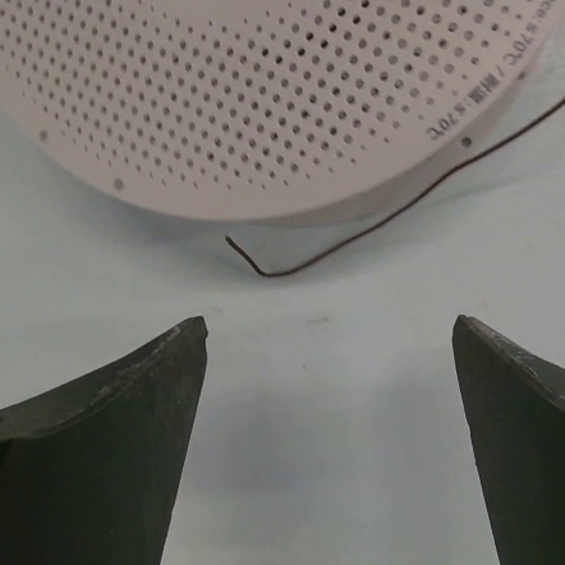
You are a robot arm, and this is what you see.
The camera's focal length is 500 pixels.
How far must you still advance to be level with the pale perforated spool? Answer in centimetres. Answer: approximately 4.3 cm
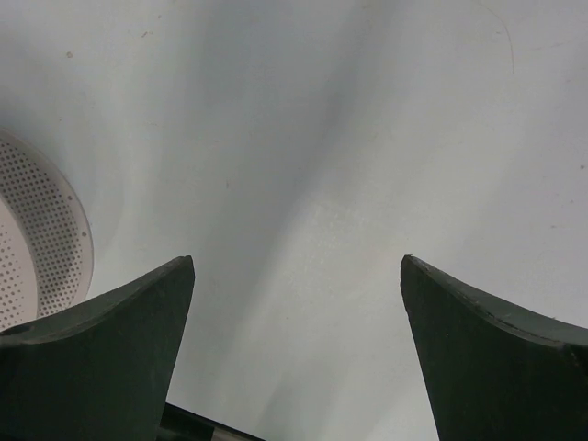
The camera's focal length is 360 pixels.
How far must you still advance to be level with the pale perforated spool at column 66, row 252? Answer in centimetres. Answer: approximately 6.7 cm
